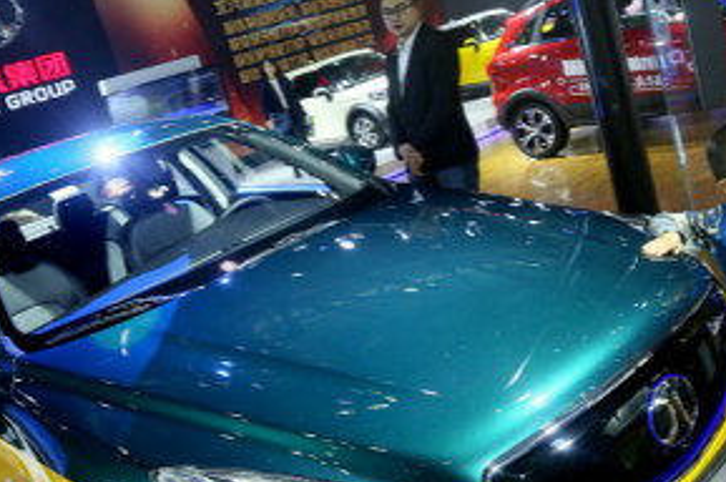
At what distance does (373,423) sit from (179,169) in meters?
1.61

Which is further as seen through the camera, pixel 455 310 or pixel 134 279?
pixel 134 279

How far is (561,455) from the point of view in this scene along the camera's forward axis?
1.57m

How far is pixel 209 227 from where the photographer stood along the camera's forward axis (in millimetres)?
2710

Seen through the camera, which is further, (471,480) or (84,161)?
(84,161)

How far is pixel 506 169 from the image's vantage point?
7591mm

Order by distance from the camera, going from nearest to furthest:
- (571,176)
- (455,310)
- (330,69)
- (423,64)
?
1. (455,310)
2. (423,64)
3. (571,176)
4. (330,69)

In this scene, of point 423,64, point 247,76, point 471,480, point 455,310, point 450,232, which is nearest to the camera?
point 471,480

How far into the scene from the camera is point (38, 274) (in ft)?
8.24

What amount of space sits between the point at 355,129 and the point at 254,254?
25.8 feet

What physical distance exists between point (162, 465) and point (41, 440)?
48 centimetres

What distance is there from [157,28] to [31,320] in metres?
11.0

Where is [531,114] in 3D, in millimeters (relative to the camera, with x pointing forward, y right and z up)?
(7619, 1423, 1070)

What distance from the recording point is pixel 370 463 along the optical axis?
60.0 inches

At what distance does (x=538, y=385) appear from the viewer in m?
1.61

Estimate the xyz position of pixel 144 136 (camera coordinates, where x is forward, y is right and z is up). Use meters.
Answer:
(3.01, -0.75, 0.35)

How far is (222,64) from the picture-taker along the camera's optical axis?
13425 mm

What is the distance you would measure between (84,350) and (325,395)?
0.74 metres

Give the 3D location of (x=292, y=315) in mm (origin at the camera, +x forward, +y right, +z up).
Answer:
(2035, -165, -174)

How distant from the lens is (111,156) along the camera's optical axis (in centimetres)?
286

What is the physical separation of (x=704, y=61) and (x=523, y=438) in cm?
536

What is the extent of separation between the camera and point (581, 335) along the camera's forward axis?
5.68 ft

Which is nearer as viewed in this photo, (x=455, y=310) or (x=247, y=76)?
(x=455, y=310)
